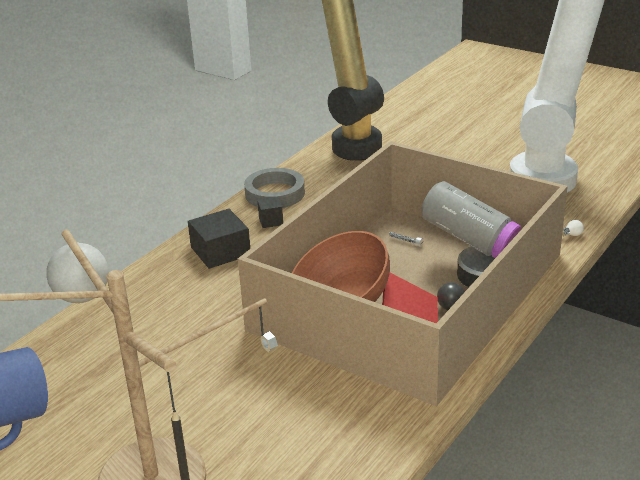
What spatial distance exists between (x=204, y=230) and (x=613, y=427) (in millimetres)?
1079

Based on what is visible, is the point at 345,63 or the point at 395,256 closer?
the point at 395,256

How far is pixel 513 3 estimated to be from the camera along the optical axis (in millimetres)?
2153

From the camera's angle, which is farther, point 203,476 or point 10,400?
point 203,476

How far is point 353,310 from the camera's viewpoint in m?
1.203

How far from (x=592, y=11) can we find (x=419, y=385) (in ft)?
2.171

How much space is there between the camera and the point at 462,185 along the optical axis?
1509 millimetres

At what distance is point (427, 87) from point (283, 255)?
2.642 ft

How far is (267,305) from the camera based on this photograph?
129.3 centimetres

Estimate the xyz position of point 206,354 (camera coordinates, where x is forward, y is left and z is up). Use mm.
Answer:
(1305, 153, -154)

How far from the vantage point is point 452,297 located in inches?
52.65

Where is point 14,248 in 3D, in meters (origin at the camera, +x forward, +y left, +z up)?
(2.780, 0.878, -0.024)

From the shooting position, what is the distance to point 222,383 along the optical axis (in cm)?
125.3

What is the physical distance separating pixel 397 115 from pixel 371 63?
1995mm

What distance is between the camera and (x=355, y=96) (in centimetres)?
170.3

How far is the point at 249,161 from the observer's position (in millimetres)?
3184

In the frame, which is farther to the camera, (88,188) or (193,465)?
(88,188)
